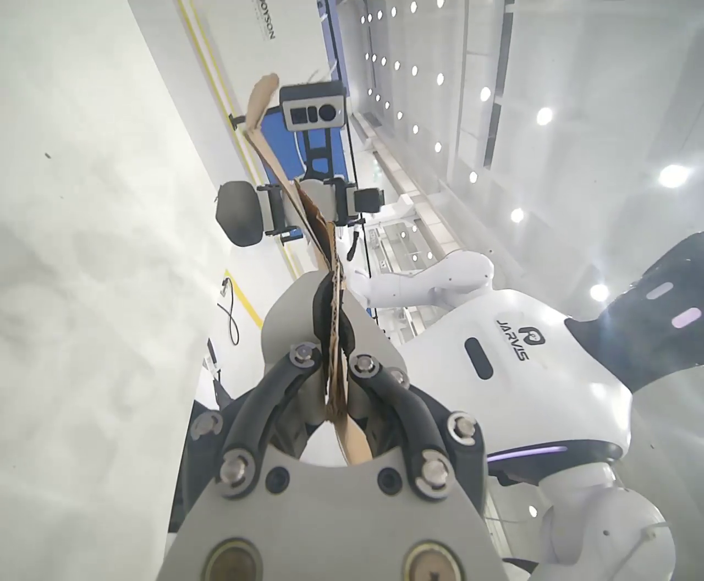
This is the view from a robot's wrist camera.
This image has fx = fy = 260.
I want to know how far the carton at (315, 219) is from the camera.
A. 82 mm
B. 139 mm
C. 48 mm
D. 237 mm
B. 139 mm

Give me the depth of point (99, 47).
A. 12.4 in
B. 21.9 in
A. 12.4 in

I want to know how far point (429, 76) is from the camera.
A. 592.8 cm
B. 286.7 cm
A. 592.8 cm

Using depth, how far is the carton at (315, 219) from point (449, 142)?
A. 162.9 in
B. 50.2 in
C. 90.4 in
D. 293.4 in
D. 293.4 in

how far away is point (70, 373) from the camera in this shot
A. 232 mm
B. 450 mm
A. 232 mm

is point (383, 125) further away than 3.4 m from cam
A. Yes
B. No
A. Yes

